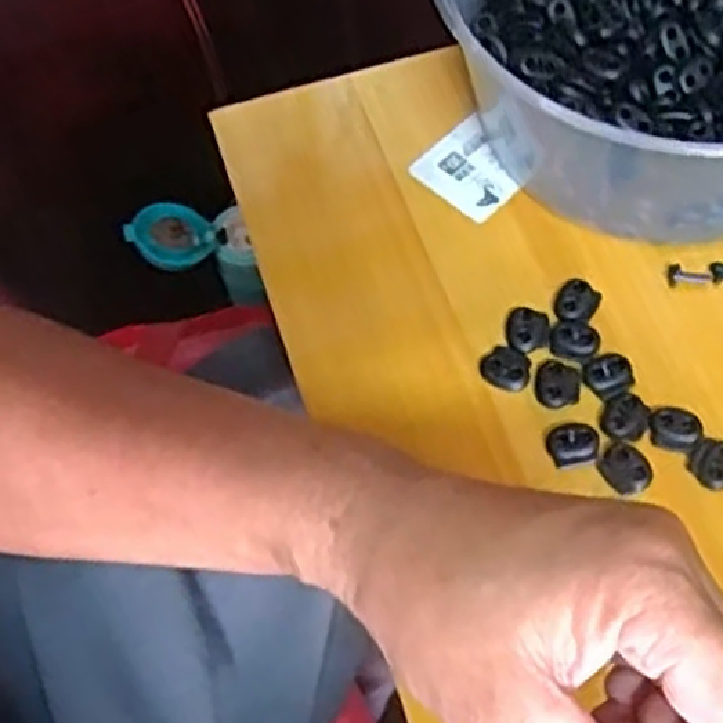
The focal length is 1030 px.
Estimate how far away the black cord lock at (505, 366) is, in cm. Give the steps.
Opposite edges: (478, 367), (531, 367)
Real size ≈ 2.3 cm
Size in the image = 531 − 478 = 53 px
Depth = focal length × real size ÷ size in the image = 1030 × 2.3 ÷ 53 = 44.7 cm
